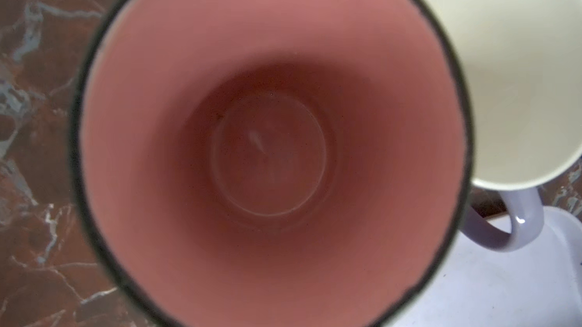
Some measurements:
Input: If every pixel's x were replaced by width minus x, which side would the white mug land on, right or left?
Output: left
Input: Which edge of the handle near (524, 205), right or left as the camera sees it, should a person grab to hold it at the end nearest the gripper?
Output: left
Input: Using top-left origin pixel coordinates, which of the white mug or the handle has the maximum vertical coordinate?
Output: the handle
